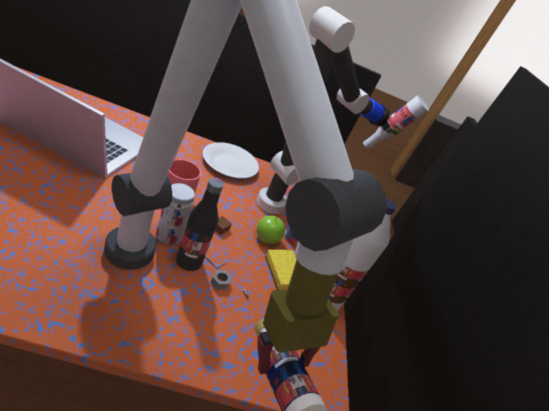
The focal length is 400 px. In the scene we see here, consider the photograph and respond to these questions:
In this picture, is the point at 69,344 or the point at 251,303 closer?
the point at 69,344

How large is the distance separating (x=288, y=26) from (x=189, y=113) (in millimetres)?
244

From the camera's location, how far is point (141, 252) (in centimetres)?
84.1

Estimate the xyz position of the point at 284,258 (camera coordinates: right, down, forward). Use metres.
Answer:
(0.025, 0.131, 0.991)

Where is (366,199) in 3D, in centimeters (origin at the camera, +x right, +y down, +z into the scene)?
(9.7, -0.7, 42.4)

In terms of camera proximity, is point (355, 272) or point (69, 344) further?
point (355, 272)

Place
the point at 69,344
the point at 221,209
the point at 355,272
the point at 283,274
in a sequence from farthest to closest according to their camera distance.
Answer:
1. the point at 221,209
2. the point at 283,274
3. the point at 355,272
4. the point at 69,344

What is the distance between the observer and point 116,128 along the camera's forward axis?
1174mm

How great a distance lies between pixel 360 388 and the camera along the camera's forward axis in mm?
1335

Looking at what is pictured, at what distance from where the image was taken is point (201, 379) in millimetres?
721

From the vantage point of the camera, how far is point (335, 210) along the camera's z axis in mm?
396

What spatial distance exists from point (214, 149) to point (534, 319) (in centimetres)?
94.2

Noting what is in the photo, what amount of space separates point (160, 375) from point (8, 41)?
1402mm

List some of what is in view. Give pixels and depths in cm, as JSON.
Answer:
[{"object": "nut", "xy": [219, 283], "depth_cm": 87.1}, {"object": "sponge", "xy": [281, 266], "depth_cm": 96.7}, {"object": "jar", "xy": [176, 215], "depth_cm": 86.9}, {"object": "bottle", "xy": [200, 228], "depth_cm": 81.4}]

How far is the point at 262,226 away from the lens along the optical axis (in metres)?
1.01

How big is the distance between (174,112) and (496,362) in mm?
796

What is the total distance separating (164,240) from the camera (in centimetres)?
91.5

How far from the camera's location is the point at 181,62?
21.57 inches
